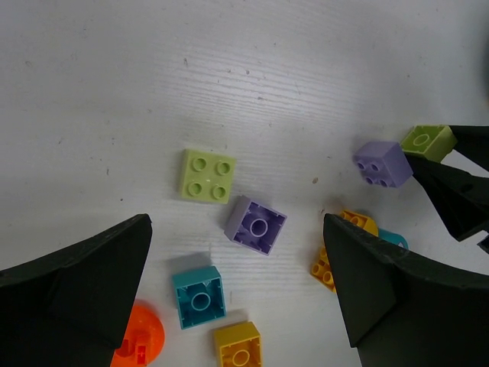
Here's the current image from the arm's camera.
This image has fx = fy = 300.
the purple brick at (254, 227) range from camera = 21.6 centimetres
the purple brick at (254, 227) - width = 3.6 centimetres
